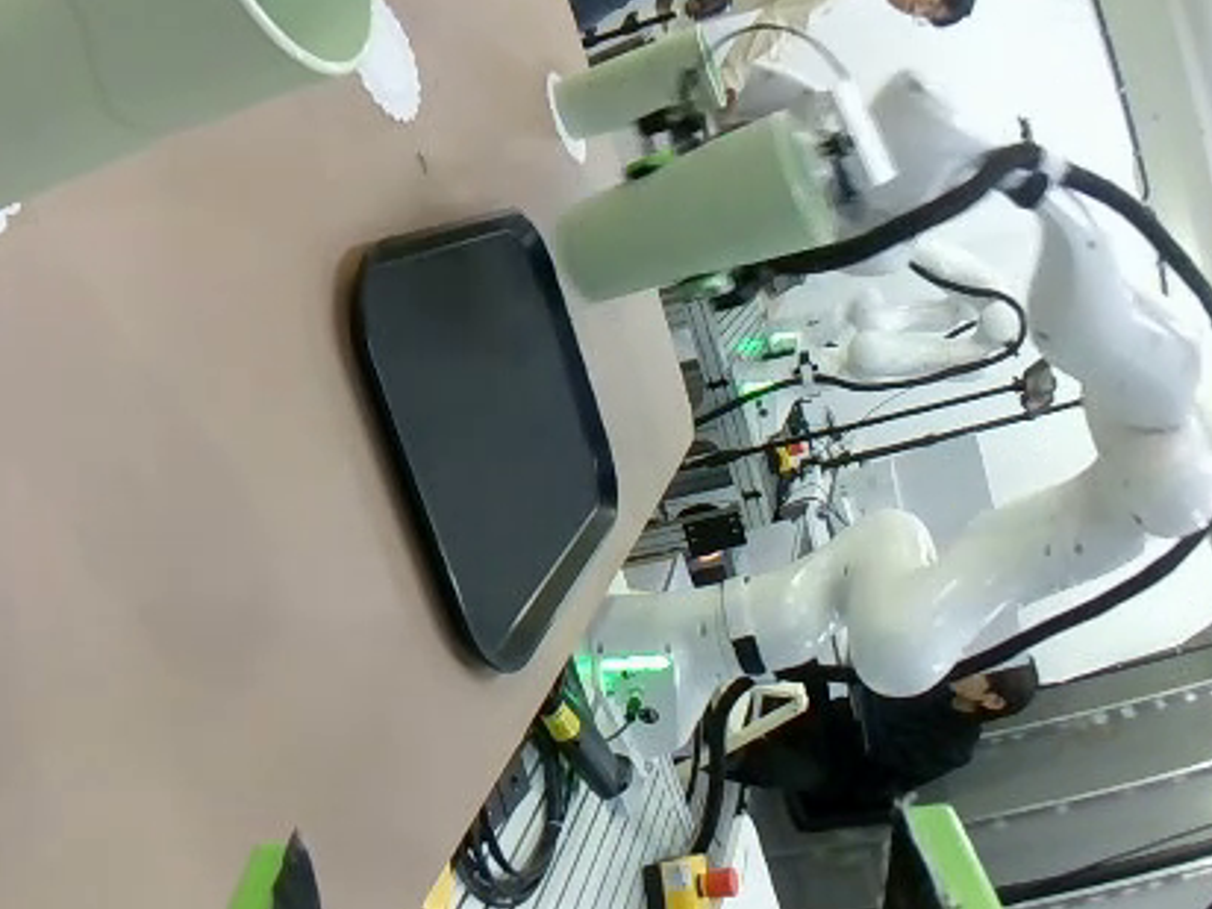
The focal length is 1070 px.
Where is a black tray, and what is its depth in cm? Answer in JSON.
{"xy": [472, 366], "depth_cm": 68.0}
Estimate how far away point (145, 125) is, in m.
0.251
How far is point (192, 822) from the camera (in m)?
0.355
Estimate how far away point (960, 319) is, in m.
2.841
